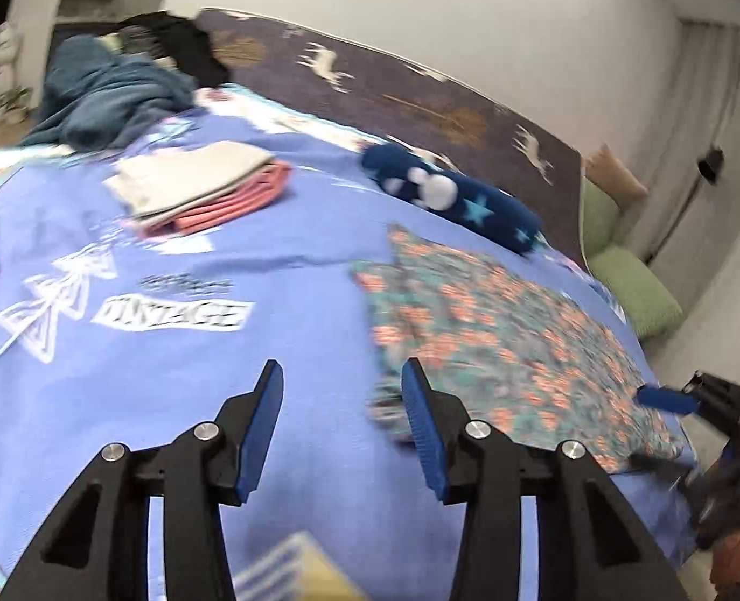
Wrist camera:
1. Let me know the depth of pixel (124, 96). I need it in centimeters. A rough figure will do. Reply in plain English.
About 48 cm.
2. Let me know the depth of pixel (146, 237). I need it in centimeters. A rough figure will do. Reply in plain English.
Around 36 cm.
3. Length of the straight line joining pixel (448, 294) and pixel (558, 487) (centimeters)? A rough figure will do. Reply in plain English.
The distance is about 25 cm.
